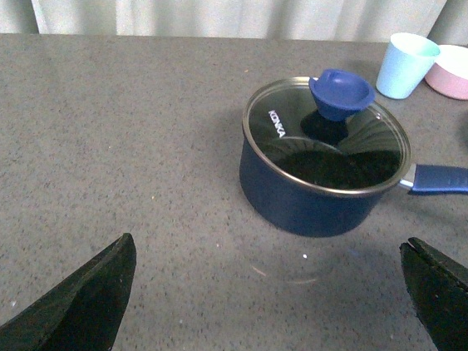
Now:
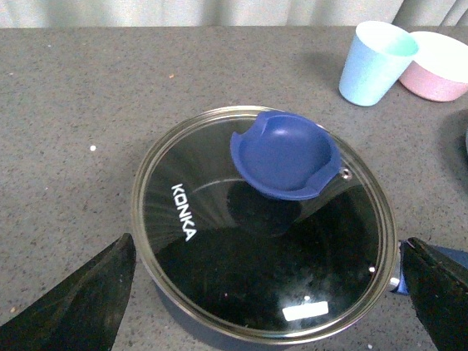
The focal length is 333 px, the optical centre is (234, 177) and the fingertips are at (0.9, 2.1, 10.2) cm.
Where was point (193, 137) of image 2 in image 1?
[277, 93]
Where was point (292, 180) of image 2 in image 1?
[345, 103]
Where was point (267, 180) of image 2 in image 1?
[331, 101]
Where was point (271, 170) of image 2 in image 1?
[333, 97]
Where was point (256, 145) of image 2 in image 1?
[324, 85]
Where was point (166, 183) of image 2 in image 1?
[264, 110]
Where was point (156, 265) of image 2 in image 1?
[260, 151]
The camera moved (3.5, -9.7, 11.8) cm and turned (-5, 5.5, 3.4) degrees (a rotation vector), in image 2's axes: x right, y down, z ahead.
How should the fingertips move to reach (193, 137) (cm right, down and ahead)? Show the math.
Same point in image 1: (277, 93)
Lens distortion: small
Without the rotation = (277, 93) rotated by (5, -5.5, -3.4) degrees = (239, 61)
Disparity in y = 61 - 137 = -76 px
Pixels from centre = 61 - 177 = -116 px
Depth = (focal length · move down - pixels from centre · move ahead) / disparity = (333 · (-9.7) - (-116) · 11.8) / (-76) = (-3230.1 - (-1368.8)) / (-76) = -1861.3 / (-76) = 24.5 cm
Right of the camera = (x - centre x) · depth / focal length = (193 - 234) · 24.5 / 333 = -3.0 cm
Down from the camera = (y - centre y) · depth / focal length = (137 - 177) · 24.5 / 333 = -2.9 cm
Offset = (right, down, depth) - fingertips = (-3.0, -2.9, 24.5) - (0.9, 2.1, 10.2) = (-3.9, -5.0, 14.3) cm
If I closed now, would that point be between the fingertips? no
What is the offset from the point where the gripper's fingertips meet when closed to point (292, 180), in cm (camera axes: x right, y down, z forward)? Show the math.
Same point in image 1: (345, 103)
Lens distortion: small
Without the rotation = (345, 103) rotated by (5, -5.5, -3.4) degrees = (307, 69)
Disparity in y = 69 - 180 = -111 px
Pixels from centre = 69 - 177 = -108 px
Depth = (focal length · move down - pixels from centre · move ahead) / disparity = (333 · (-9.7) - (-108) · 11.8) / (-111) = (-3230.1 - (-1274.4)) / (-111) = -1955.7 / (-111) = 17.6 cm
Right of the camera = (x - centre x) · depth / focal length = (292 - 234) · 17.6 / 333 = 3.1 cm
Down from the camera = (y - centre y) · depth / focal length = (180 - 177) · 17.6 / 333 = 0.2 cm
Offset = (right, down, depth) - fingertips = (3.1, 0.2, 17.6) - (0.9, 2.1, 10.2) = (2.2, -1.9, 7.4) cm
If I closed now, would that point be between the fingertips? no
